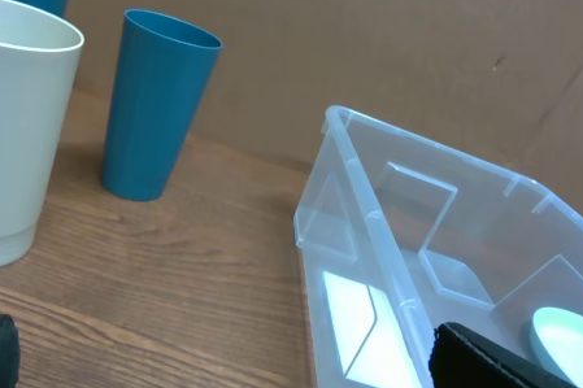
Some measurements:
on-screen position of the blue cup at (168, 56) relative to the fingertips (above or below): Above.
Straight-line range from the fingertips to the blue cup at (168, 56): 28.6 centimeters.
